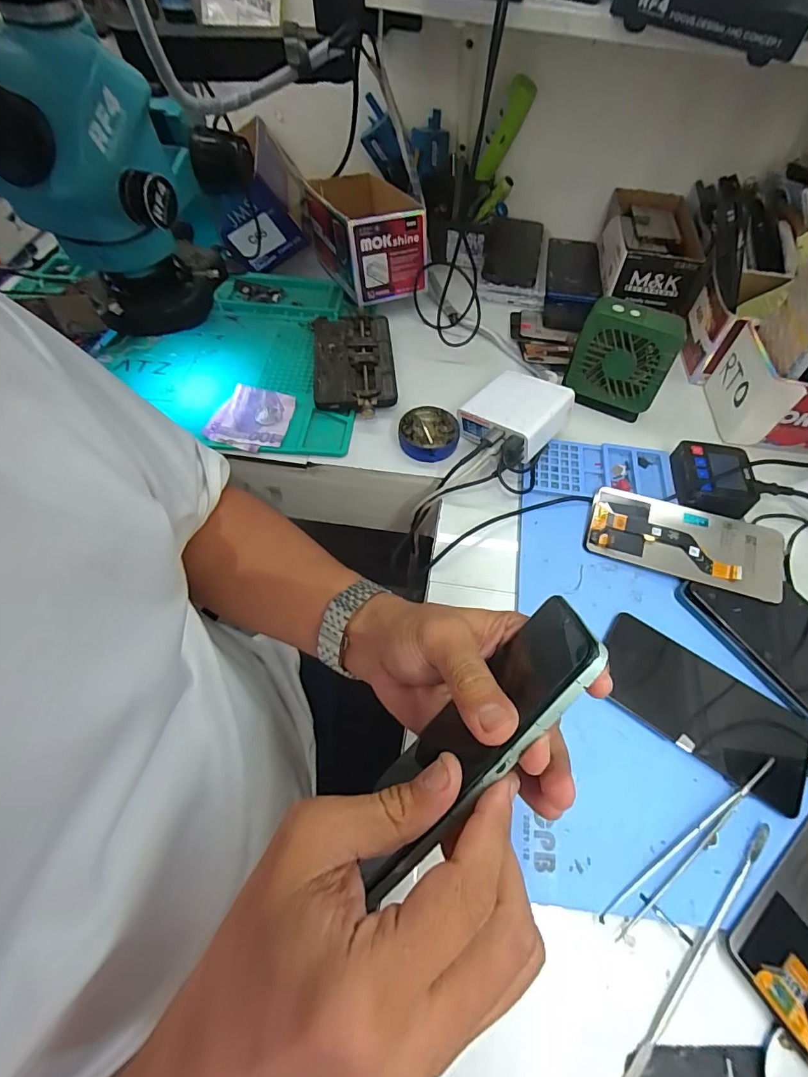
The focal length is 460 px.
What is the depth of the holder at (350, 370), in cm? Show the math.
Opposite edges: (356, 313), (356, 413)
Actual span across the line of sight ≈ 11.3 cm
Apparent span = 413 − 313 = 100 px
Distance from the camera = focal length × actual span ÷ apparent span = 460 × 11.3 ÷ 100 = 52.0 cm
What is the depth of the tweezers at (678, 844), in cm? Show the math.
Opposite edges: (775, 759), (617, 934)
Actual span across the line of sight ≈ 15.1 cm
Apparent span = √((775 − 617)² + (934 − 759)²) = 236 px
Distance from the camera = focal length × actual span ÷ apparent span = 460 × 15.1 ÷ 236 = 29.4 cm
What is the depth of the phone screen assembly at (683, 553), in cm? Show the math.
Opposite edges: (589, 515), (784, 570)
Actual span across the line of sight ≈ 18.5 cm
Apparent span = √((784 − 589)² + (570 − 515)²) = 203 px
Distance from the camera = focal length × actual span ÷ apparent span = 460 × 18.5 ÷ 203 = 41.9 cm
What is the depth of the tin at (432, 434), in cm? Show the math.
Opposite edges: (397, 433), (459, 433)
Actual span across the line of sight ≈ 6.5 cm
Apparent span = 459 − 397 = 62 px
Distance from the camera = focal length × actual span ÷ apparent span = 460 × 6.5 ÷ 62 = 48.2 cm
